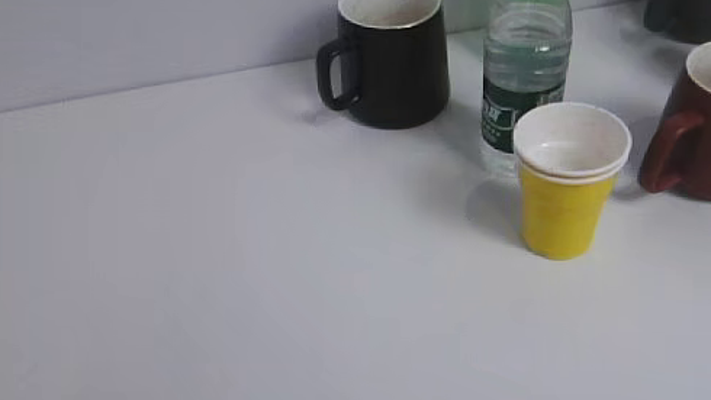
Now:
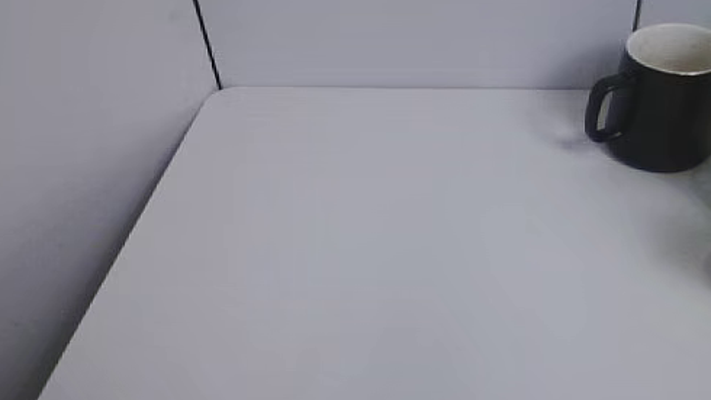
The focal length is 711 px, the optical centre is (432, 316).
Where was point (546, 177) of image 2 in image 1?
[296, 155]
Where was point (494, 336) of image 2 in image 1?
[282, 331]
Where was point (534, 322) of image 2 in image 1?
[319, 305]
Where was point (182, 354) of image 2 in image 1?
out of view
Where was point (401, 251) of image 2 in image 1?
[160, 267]
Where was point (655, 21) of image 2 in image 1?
out of view
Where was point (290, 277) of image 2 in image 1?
[38, 326]
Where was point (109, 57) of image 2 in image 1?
out of view
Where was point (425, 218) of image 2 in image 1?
[179, 225]
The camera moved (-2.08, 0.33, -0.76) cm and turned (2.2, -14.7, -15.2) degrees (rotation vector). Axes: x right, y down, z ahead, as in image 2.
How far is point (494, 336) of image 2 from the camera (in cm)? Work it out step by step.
Same point in image 1: (282, 331)
Lens distortion: small
With the camera's turn undone = (282, 331) rotated by (-2.2, 14.7, 15.2) degrees = (462, 342)
Parallax in x = 462 − 494 = -32 px
Pixels from centre = 462 − 432 = 30 px
Depth = (focal length × move right − pixels from centre × move ahead) ÷ parallax = (711 × (-2.08) − 30 × (-0.76)) ÷ (-32) = (-1478.88 − (-22.8)) ÷ (-32) = -1456.08 ÷ (-32) = 45.5 cm
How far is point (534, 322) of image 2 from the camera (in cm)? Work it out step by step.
Same point in image 1: (319, 305)
Lens distortion: small
With the camera's turn undone = (319, 305) rotated by (-2.2, 14.7, 15.2) degrees = (504, 327)
Parallax in x = 504 − 534 = -30 px
Pixels from centre = 504 − 432 = 72 px
Depth = (focal length × move right − pixels from centre × move ahead) ÷ parallax = (711 × (-2.08) − 72 × (-0.76)) ÷ (-30) = (-1478.88 − (-54.72)) ÷ (-30) = -1424.16 ÷ (-30) = 47.5 cm
